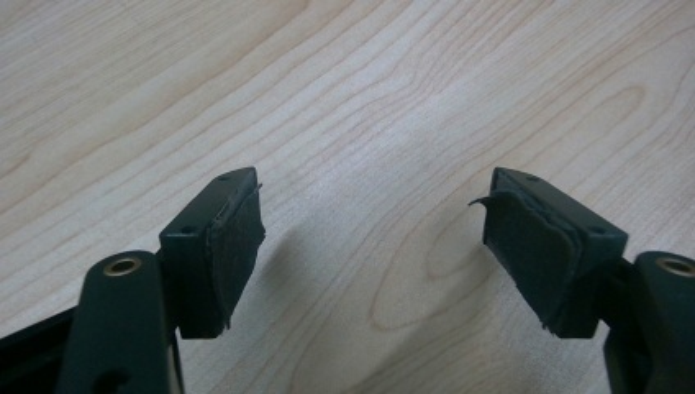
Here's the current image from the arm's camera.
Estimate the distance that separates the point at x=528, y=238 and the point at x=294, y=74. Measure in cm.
roughly 10.9 centimeters
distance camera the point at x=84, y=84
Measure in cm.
roughly 15.1 centimeters
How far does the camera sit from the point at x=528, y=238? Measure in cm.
roughly 7.8 centimeters
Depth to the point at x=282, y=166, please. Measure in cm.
roughly 12.8 centimeters
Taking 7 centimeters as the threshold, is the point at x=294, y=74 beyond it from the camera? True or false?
true
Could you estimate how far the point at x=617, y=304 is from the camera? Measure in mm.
roughly 64 millimeters
